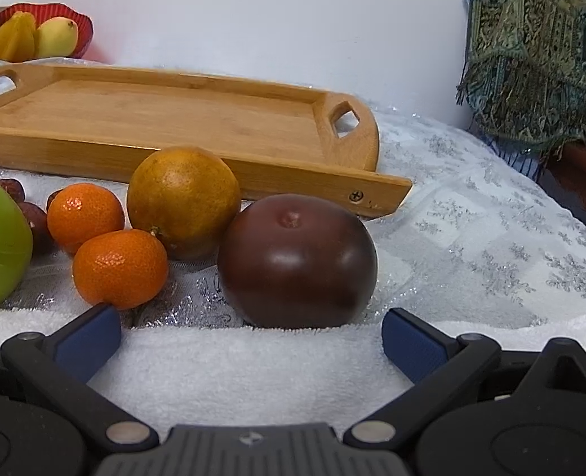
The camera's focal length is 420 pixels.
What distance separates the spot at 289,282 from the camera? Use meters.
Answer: It's roughly 0.151m from the lens.
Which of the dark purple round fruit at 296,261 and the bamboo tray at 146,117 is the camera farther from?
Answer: The bamboo tray is the more distant one.
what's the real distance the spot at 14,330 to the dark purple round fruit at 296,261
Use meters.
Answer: It's about 0.107m.
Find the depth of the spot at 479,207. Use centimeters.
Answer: Close to 30.6cm.
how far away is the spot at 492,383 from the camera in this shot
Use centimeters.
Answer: Somewhere near 8.3cm.
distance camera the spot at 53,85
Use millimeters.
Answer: 395mm or so.
